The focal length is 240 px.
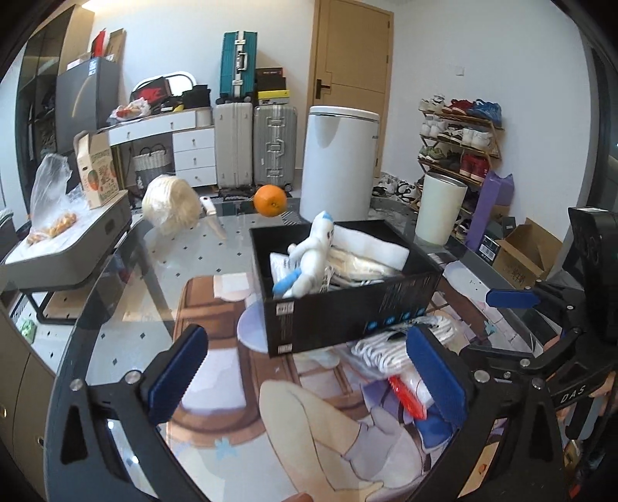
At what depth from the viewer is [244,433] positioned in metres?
0.138

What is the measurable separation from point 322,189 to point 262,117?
1.530 metres

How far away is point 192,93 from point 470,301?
6.646ft

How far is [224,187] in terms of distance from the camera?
181.3 cm

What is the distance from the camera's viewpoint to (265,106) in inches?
60.96

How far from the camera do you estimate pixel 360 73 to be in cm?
188.9

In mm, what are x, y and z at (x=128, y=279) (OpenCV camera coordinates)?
(-263, 33, 275)

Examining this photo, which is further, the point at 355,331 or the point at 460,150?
the point at 460,150

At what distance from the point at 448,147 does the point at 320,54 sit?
59.20 inches

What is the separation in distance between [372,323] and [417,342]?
0.121 m

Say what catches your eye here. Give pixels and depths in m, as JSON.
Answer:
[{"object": "black box", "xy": [348, 309], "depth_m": 0.190}, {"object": "printed mat", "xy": [240, 421], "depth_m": 0.146}, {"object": "orange", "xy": [270, 201], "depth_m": 0.429}, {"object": "white plush doll", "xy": [309, 257], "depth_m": 0.202}]

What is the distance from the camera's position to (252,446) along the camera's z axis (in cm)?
12.9

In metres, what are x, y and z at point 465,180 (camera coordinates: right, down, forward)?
(1.137, -0.547, 1.372)

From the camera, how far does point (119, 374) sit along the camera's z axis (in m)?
0.158

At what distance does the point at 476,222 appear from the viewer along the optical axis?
1225 millimetres

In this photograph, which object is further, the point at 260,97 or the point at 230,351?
the point at 260,97

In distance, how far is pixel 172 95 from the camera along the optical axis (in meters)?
1.482

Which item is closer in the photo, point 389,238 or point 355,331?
point 355,331
